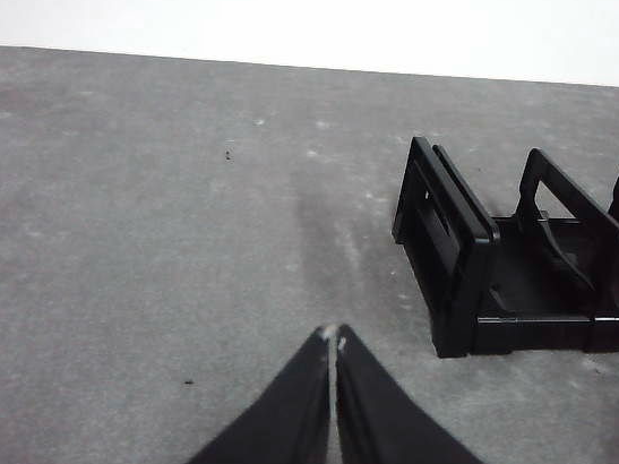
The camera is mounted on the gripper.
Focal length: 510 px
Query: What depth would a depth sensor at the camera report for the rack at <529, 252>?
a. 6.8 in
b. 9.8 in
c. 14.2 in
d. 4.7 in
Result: c
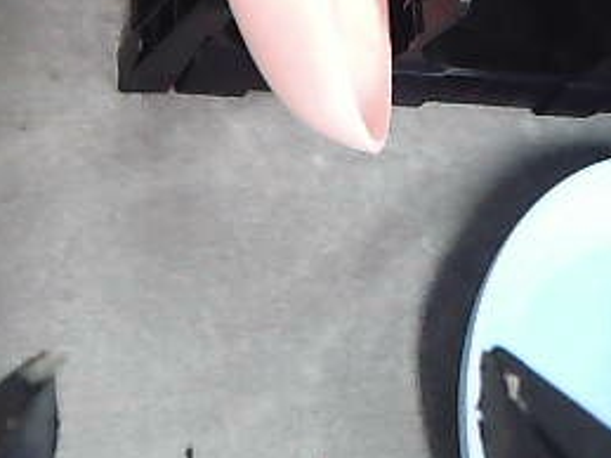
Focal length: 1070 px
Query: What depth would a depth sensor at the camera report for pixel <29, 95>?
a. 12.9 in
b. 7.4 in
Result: a
